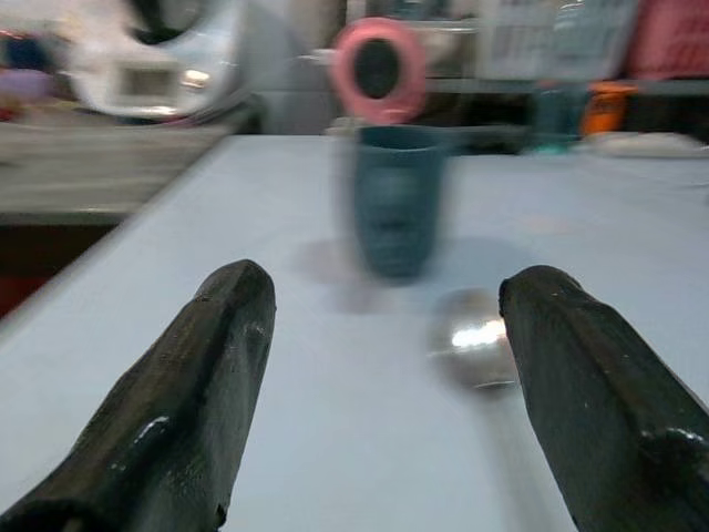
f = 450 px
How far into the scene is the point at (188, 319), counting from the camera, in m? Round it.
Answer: roughly 0.07 m
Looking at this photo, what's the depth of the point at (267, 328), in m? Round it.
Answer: roughly 0.10 m
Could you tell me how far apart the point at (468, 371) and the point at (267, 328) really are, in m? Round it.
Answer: roughly 0.15 m
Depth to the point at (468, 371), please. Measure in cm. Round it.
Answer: roughly 23 cm
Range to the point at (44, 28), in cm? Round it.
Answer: roughly 90 cm
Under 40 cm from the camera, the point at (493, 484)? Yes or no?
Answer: yes
